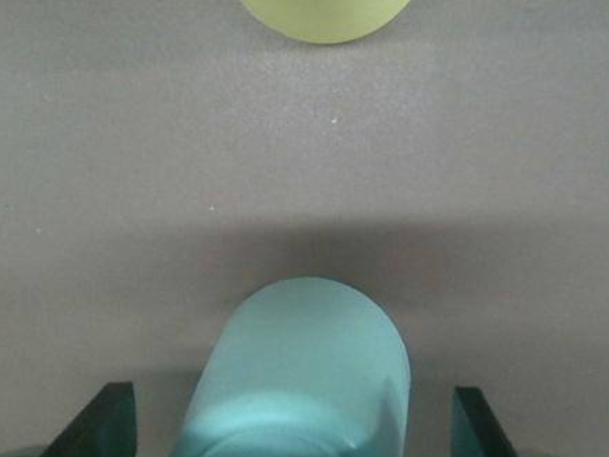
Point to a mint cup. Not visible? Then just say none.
293,413
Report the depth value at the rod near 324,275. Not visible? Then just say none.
none
